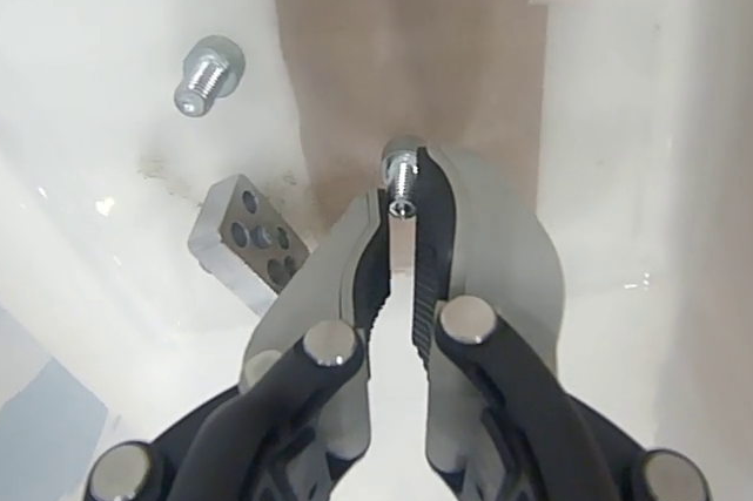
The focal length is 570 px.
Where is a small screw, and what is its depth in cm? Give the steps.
Location: (213, 69)
Edges: (176, 105), (236, 45)
Apparent span = sqrt((236 - 176)^2 + (105 - 45)^2) = 85 px
Actual span ≈ 2.0 cm
Depth = focal length * actual span / apparent span = 570 * 2.0 / 85 = 13.4 cm
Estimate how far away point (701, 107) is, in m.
0.142
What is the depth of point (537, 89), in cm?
13.9
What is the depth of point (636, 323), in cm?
19.3
